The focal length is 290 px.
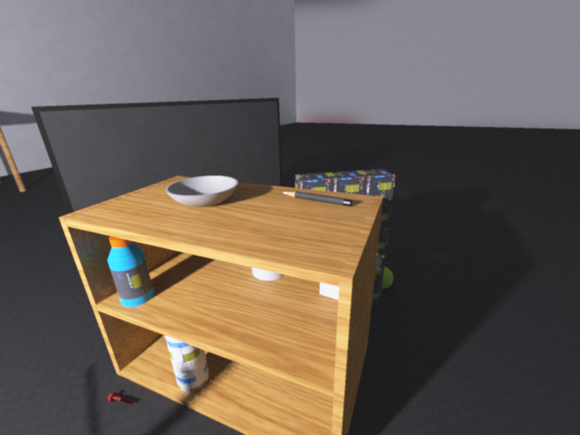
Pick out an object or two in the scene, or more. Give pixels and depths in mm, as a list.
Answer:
- bolt (114, 396): 490 mm
- bottle (130, 272): 444 mm
- pencil (321, 198): 441 mm
- bowl (201, 188): 494 mm

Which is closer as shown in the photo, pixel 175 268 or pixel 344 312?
pixel 344 312

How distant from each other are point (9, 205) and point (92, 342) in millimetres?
1331

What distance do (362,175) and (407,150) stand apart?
7.160ft

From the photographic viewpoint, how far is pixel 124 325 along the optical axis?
20.83 inches

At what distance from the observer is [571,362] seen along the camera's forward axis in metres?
0.541

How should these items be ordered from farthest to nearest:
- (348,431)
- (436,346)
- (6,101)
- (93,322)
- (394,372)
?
(6,101), (93,322), (436,346), (394,372), (348,431)

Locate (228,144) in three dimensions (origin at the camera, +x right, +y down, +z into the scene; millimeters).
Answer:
(-165, -196, 775)

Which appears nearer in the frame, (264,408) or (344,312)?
(344,312)

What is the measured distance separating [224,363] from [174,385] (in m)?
0.090

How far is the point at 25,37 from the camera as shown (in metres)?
2.000

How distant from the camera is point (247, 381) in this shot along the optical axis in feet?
1.666

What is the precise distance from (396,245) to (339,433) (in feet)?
2.318

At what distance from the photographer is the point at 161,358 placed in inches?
21.96

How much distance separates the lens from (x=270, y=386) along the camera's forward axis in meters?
0.498

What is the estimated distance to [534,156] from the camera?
7.047ft

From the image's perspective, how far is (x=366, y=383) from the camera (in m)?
0.511

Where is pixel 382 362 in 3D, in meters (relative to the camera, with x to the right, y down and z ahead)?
(0.177, 0.277, 0.551)
